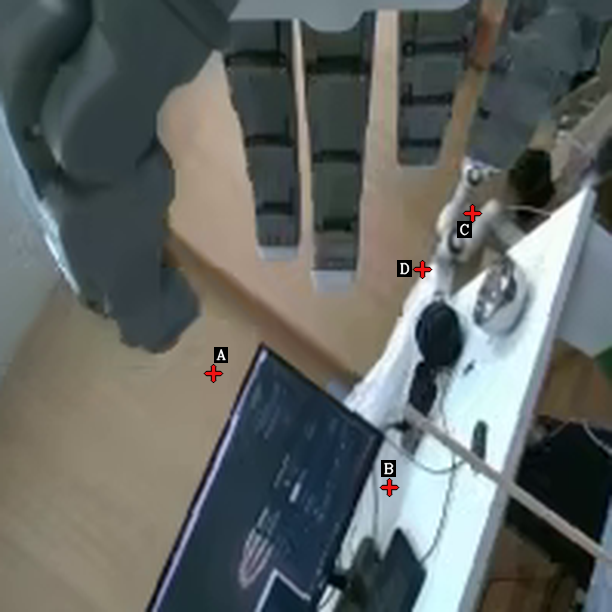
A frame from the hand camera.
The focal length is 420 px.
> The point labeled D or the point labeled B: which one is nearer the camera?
the point labeled B
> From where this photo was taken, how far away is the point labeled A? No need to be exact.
2.6 metres
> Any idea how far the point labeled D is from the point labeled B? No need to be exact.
1.9 metres
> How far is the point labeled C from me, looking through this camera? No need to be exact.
2.8 metres
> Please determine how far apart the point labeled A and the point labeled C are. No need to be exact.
1.9 metres
